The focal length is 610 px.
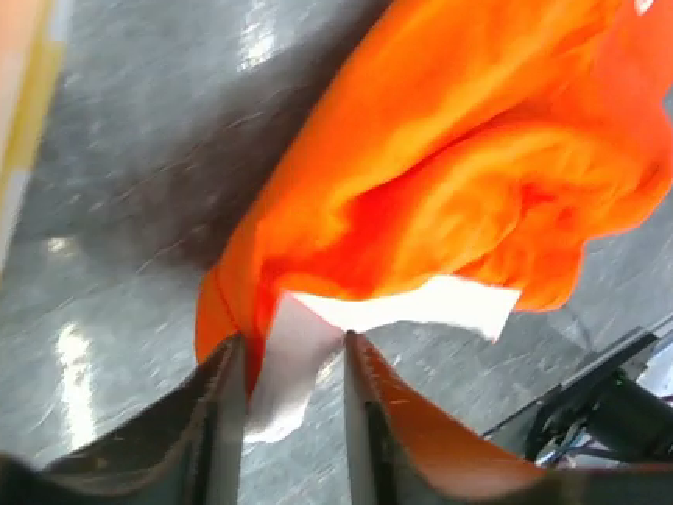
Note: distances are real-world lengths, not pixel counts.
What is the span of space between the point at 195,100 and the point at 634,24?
0.643 feet

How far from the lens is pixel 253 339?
148 millimetres

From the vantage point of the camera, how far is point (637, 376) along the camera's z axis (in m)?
0.625

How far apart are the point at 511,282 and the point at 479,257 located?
27mm

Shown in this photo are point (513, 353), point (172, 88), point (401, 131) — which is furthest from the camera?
point (513, 353)

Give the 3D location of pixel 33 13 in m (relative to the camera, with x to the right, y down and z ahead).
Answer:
(-0.056, -0.044, 0.110)

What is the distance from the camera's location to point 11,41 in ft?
0.358

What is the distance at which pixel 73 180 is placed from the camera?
13.7cm

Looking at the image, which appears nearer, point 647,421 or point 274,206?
point 274,206

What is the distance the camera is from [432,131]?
0.552ft

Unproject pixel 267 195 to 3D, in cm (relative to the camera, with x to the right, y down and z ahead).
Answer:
(-1.8, -1.4, 15.3)

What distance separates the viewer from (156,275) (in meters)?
0.167

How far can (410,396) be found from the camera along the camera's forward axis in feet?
0.333

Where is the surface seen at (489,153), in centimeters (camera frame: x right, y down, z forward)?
(4.7, -3.0, 19.0)

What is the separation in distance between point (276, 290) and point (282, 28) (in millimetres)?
66

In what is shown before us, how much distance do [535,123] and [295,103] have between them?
81 mm

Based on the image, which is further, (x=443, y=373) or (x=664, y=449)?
(x=664, y=449)

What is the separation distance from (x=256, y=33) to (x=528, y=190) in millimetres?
133

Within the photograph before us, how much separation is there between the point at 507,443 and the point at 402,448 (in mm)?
434

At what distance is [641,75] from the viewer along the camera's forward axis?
0.879 ft

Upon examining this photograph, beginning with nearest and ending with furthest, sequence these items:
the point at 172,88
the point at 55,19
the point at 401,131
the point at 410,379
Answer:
1. the point at 55,19
2. the point at 172,88
3. the point at 401,131
4. the point at 410,379

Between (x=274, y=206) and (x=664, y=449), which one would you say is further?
(x=664, y=449)

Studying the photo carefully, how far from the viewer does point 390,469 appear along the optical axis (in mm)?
74
